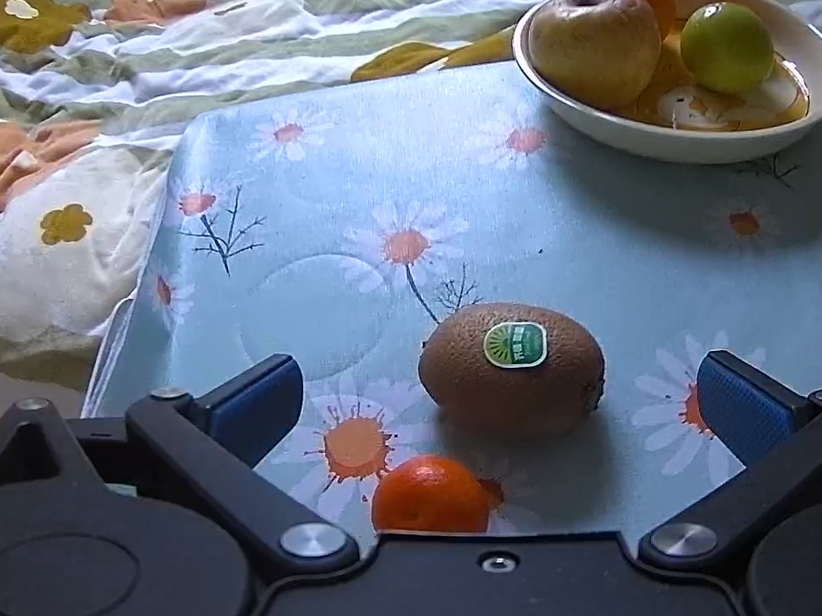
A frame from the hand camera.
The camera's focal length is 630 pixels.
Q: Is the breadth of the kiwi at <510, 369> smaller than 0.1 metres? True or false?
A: true
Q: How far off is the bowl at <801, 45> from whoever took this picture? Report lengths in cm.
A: 36.7 centimetres
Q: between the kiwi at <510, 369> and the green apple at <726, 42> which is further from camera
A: the green apple
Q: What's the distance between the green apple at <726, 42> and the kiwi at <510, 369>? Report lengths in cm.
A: 22.9 centimetres
